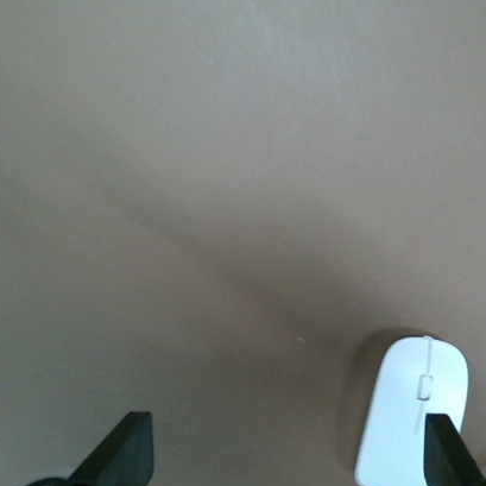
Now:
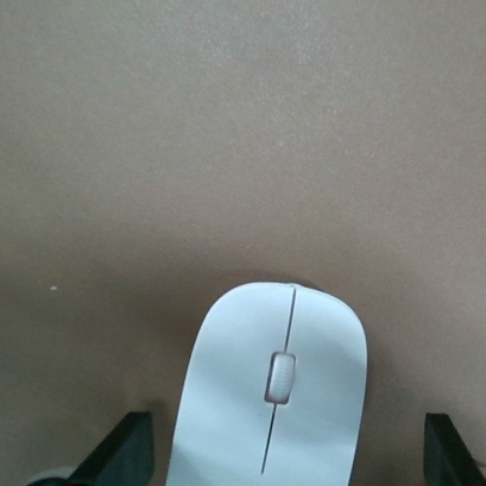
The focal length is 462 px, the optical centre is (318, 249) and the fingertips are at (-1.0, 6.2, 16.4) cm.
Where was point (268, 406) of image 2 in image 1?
[418, 401]
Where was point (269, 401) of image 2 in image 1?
[418, 399]
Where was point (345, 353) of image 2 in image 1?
[457, 375]
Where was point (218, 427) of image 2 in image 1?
[391, 412]
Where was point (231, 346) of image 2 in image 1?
[398, 371]
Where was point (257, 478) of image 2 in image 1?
[412, 437]
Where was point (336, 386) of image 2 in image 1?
[453, 392]
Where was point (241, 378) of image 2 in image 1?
[403, 387]
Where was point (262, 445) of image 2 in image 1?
[414, 421]
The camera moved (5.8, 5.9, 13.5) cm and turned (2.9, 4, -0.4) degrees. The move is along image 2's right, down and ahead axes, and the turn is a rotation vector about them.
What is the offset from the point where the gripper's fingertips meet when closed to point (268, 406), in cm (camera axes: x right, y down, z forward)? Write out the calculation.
Match in image 1: (418, 401)
Lens distortion: small
Corrected for the turn = (418, 401) rotated by (-2.9, -4, 0.4) degrees = (385, 426)
Parallax in x = 385 - 268 = 117 px
Pixels from centre = 385 - 318 = 67 px
Depth = (focal length × move right - pixels from centre × move ahead) / parallax = (462 × 5.8 - 67 × 13.5) / 117 = (2679.6 - 904.5) / 117 = 1775.1 / 117 = 15.2 cm
Right of the camera = (x - centre x) × depth / focal length = (268 - 318) × 15.2 / 462 = -1.6 cm
Down from the camera = (y - centre y) × depth / focal length = (406 - 249) × 15.2 / 462 = 5.2 cm
Offset = (right, down, depth) - fingertips = (-1.6, 5.2, 15.2) - (-1.0, 6.2, 16.4) = (-0.6, -1.0, -1.2) cm
Would the fingertips close on that exact spot? maybe
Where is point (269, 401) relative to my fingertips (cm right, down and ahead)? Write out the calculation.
Match in image 1: (418, 399)
Lens distortion: small
Corrected for the turn = (418, 399) rotated by (-2.9, -4, 0.4) degrees = (385, 424)
Parallax in x = 385 - 269 = 116 px
Pixels from centre = 385 - 318 = 67 px
Depth = (focal length × move right - pixels from centre × move ahead) / parallax = (462 × 5.8 - 67 × 13.5) / 116 = (2679.6 - 904.5) / 116 = 1775.1 / 116 = 15.3 cm
Right of the camera = (x - centre x) × depth / focal length = (269 - 318) × 15.3 / 462 = -1.6 cm
Down from the camera = (y - centre y) × depth / focal length = (401 - 249) × 15.3 / 462 = 5.0 cm
Offset = (right, down, depth) - fingertips = (-1.6, 5.0, 15.3) - (-1.0, 6.2, 16.4) = (-0.6, -1.2, -1.1) cm
Would the fingertips close on that exact spot? maybe
